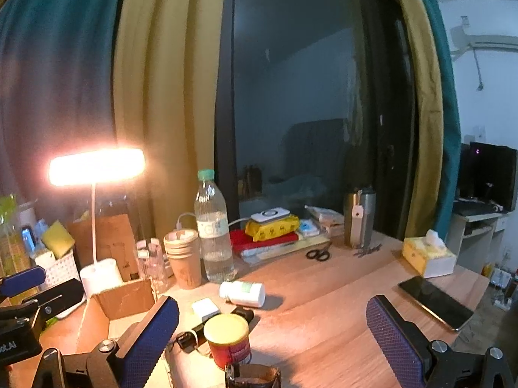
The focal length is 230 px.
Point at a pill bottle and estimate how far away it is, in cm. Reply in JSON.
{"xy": [243, 292], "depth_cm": 38.2}
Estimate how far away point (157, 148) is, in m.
0.489
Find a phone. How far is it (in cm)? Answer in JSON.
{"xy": [434, 301], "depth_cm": 32.9}
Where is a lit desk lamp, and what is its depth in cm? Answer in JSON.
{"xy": [96, 167], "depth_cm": 25.4}
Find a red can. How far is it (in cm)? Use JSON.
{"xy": [228, 340], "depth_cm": 24.5}
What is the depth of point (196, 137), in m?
0.513
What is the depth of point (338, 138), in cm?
98.4
